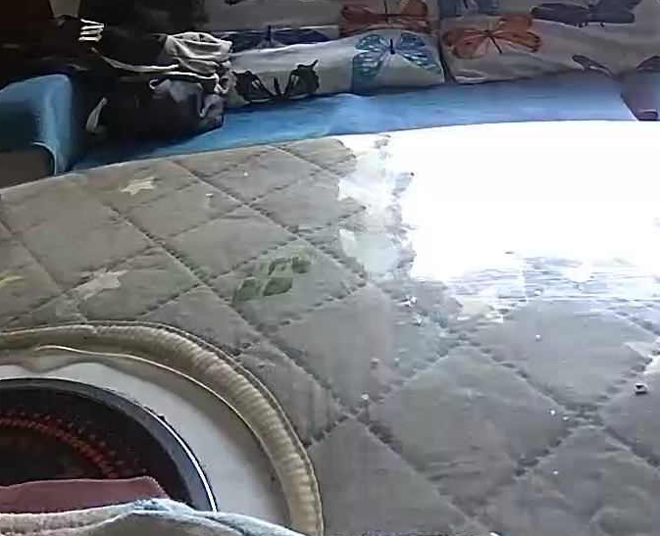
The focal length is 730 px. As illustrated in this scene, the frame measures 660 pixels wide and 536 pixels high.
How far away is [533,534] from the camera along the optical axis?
0.592 ft

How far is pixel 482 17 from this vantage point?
5.334ft

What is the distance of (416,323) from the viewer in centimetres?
27.0

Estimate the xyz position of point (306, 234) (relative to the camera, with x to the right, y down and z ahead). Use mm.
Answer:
(-11, -16, 346)

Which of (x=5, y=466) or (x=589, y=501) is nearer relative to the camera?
(x=589, y=501)

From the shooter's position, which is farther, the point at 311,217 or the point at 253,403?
the point at 311,217

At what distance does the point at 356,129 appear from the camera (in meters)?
1.37

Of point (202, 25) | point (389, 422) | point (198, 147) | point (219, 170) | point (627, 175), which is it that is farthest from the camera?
point (202, 25)

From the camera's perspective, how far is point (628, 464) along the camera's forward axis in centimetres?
19.5

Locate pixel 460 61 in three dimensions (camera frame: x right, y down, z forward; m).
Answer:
(0.292, -0.479, 1.594)

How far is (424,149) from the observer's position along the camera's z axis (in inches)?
16.21

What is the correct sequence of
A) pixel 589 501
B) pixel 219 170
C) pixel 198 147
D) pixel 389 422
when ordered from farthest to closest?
1. pixel 198 147
2. pixel 219 170
3. pixel 389 422
4. pixel 589 501

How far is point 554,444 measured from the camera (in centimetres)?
20.8

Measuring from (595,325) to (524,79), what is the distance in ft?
4.61

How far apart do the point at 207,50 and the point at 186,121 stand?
0.20m

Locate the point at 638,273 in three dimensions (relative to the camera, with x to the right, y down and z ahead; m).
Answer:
(0.125, -0.002, 0.277)

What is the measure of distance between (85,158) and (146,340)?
1250mm

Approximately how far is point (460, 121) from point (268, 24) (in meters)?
0.62

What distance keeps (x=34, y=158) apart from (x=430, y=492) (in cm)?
130.8

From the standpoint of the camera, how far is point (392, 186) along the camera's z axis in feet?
1.23

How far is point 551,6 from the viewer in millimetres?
1586

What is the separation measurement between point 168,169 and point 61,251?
0.10 meters

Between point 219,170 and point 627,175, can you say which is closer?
point 627,175
